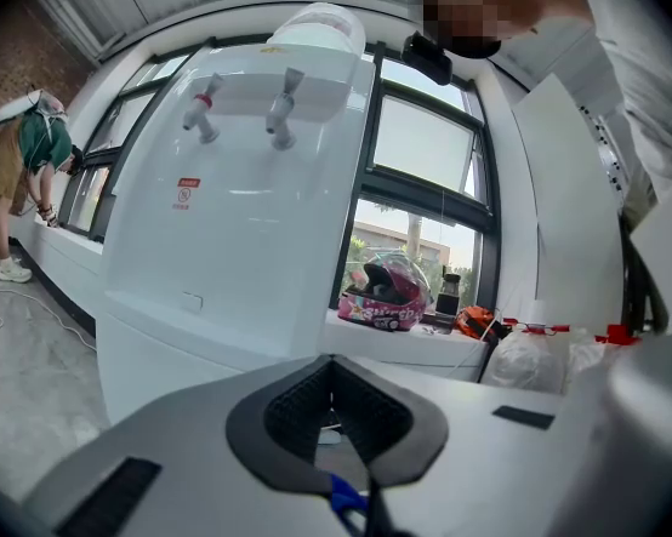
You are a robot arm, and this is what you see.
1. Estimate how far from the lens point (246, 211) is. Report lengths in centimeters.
18.0 cm
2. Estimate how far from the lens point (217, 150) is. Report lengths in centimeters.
18.2 cm
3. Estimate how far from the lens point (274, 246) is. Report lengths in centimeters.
18.0 cm
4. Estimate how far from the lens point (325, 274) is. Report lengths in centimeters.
15.9 cm
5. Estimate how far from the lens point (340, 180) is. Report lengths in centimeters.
16.7 cm
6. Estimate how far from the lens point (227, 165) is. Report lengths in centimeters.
18.2 cm
